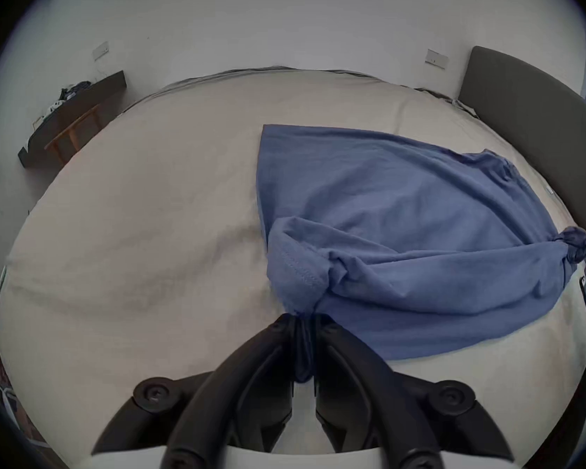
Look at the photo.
| point 228,254 camera range | 16.8 cm |
| closer to camera (point 194,342 vs point 375,196) | point 194,342 |
| distance camera to point 299,182 | 22.3 cm |
| Distance (point 194,342, point 309,215) | 15.0 cm |
| point 418,125 camera depth | 39.3 cm |
| point 164,365 depth (from camera) | 10.7 cm |
| distance point 164,365 to point 418,125 | 63.0 cm |
